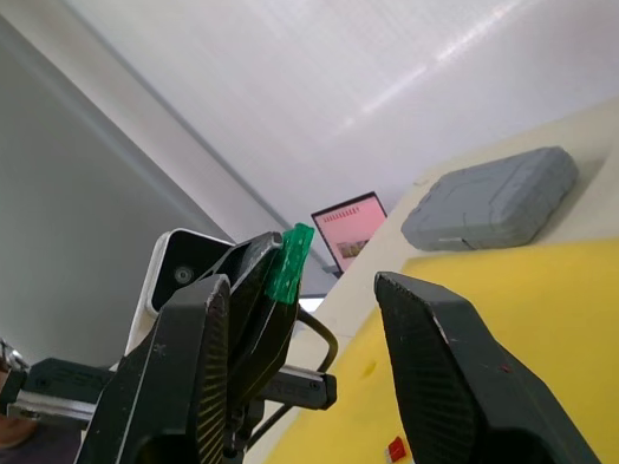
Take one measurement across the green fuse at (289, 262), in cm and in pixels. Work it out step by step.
True size ≈ 2.0 cm
Edge pixels: (278, 301), (302, 223)
Size in the image = sqrt((302 - 278)^2 + (301 - 223)^2) = 82 px
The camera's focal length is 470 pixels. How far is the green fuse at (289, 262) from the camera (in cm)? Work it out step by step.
Depth = focal length * true size / size in the image = 470 * 2.0 / 82 = 11.5 cm
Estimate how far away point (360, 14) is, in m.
0.859
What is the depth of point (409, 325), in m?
0.085
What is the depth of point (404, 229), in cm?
65.6
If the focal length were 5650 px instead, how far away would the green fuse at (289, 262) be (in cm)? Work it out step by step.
Depth = focal length * true size / size in the image = 5650 * 2.0 / 82 = 137.8 cm
